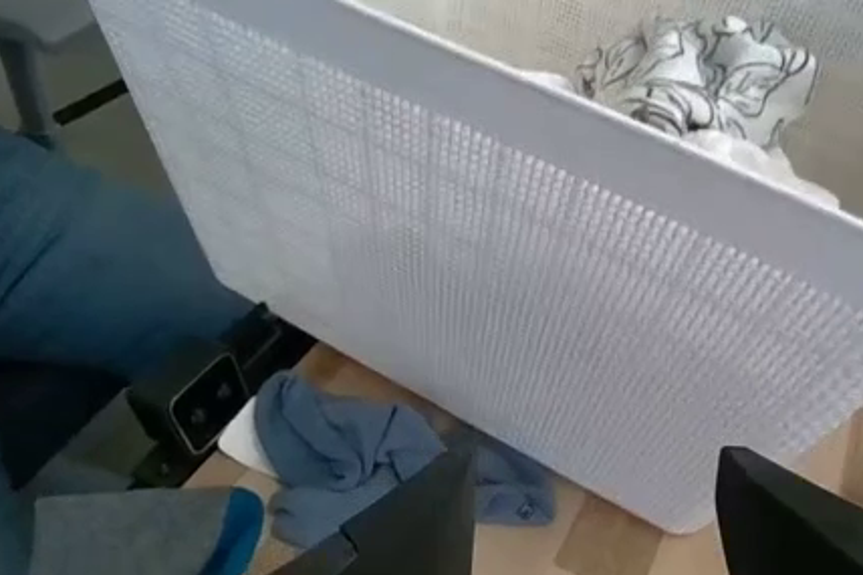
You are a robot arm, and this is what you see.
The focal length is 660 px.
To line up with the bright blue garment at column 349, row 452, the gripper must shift left.
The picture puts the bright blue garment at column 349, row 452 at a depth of 33cm.
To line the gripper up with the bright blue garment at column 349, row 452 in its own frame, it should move 10cm to the left and 10cm down.
